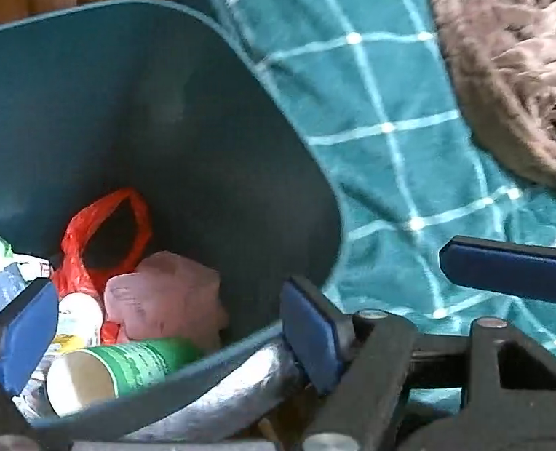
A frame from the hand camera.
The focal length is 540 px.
further back: the teal checked blanket at (359,81) or the teal trash bin at (3,125): The teal checked blanket
the red plastic bag at (105,249) to the teal checked blanket at (359,81) dist: 0.30 m
the pink wrapper at (170,300) distance from viewpoint: 0.43 m
camera-to-red plastic bag at (105,249) distance: 0.47 m
